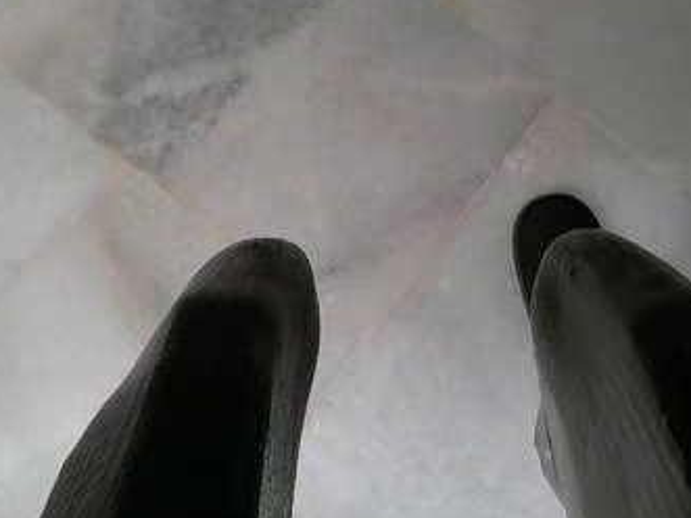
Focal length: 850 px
Need depth of the surface at (x=122, y=107) from the camera.
approx. 27.8 inches
Find the distance between the pale tiled floor located at (x=312, y=63) and the camera.
approx. 26.5 inches
How far away from the viewer does the surface at (x=418, y=285) sit?
approx. 26.6 inches
Estimate the true distance between the pale tiled floor located at (x=312, y=63) and the surface at (x=13, y=280).
approx. 12.6 inches
depth of the surface at (x=13, y=280)
approx. 29.1 inches
Quick one: depth of the surface at (x=499, y=9)?
approx. 25.4 inches
How far does the camera sit from the surface at (x=541, y=157)?
approx. 25.6 inches
